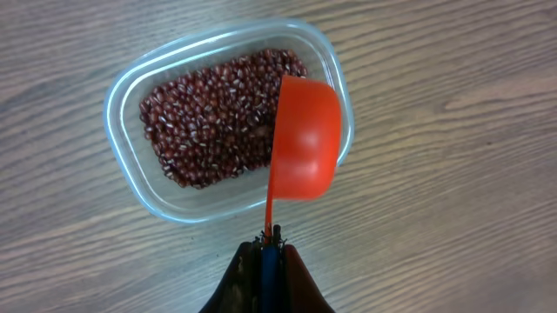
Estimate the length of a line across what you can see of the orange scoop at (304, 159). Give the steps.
Real size ≈ 2.8 cm
Edge pixels: (271, 155), (335, 163)
Size in the image = √((335 - 271)² + (163 - 155)²) = 64 px
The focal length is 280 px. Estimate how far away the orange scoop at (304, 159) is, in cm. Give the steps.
Depth = focal length × real size / size in the image = 280 × 2.8 / 64 = 12.2 cm
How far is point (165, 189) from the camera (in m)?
0.221
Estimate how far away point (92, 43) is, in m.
0.223
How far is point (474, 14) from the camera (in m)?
0.281
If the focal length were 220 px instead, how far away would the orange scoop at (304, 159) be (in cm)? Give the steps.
Depth = focal length × real size / size in the image = 220 × 2.8 / 64 = 9.6 cm
